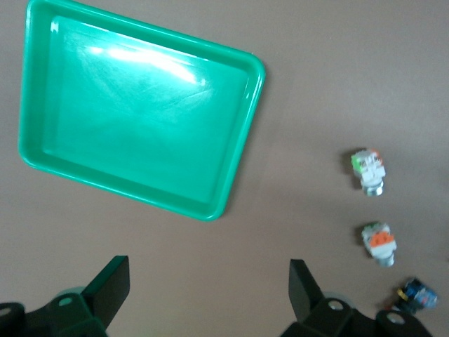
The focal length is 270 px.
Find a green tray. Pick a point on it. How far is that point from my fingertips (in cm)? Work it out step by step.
Where the fingertips would meet: at (209, 274), depth ≈ 16.4 cm
Green tray: at (139, 105), depth ≈ 41.1 cm
Forward = object depth − fingertip depth = 41.1 − 16.4 = 24.7 cm
Right of the fingertips ≈ -12.1 cm
Down from the fingertips ≈ -16.2 cm
Total distance = √(forward² + right² + down²) = √(24.7² + (-12.1)² + (-16.2)²) = 31.9 cm
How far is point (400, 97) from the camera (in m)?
0.376
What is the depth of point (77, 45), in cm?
39.4
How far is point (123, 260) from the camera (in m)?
0.144
